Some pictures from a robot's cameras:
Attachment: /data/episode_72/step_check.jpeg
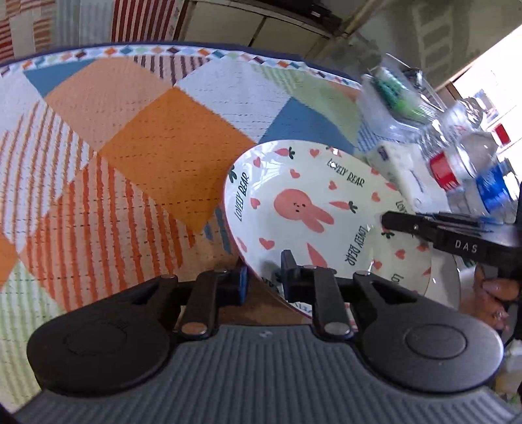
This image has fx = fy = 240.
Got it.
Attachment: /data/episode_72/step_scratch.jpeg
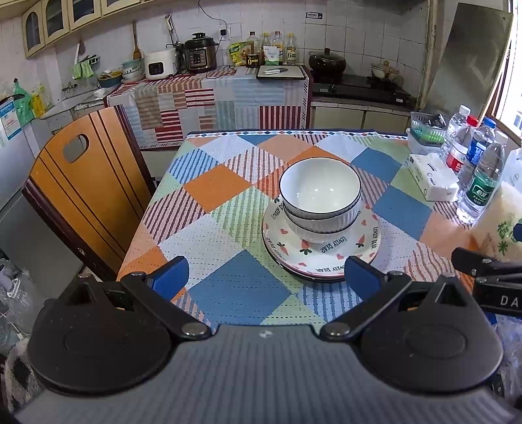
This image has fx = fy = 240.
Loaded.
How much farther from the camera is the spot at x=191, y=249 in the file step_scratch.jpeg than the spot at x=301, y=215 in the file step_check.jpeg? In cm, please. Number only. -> 22.9
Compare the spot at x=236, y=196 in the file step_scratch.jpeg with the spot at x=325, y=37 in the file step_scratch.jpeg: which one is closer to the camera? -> spot at x=236, y=196 in the file step_scratch.jpeg
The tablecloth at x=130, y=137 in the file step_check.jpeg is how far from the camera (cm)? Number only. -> 20.3
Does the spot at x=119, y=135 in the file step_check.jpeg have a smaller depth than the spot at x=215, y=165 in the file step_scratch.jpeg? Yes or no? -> yes
